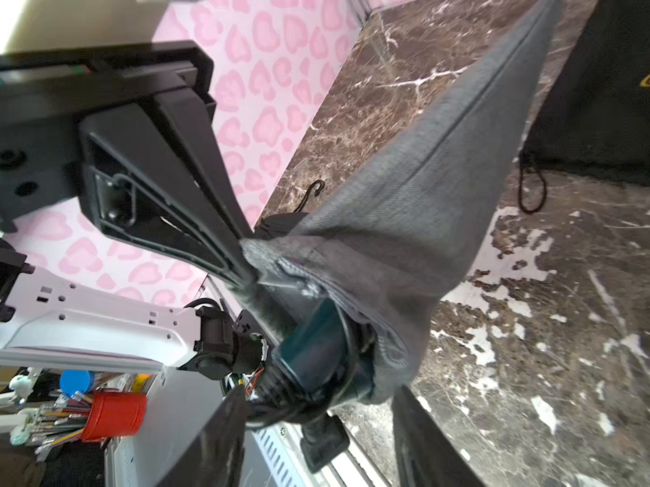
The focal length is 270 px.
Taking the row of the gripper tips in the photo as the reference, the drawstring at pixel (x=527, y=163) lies above it.
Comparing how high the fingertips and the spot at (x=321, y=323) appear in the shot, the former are lower.
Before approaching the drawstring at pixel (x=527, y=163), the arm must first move 247 mm to the right and 23 mm up.
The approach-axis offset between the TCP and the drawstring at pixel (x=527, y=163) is 270 mm.
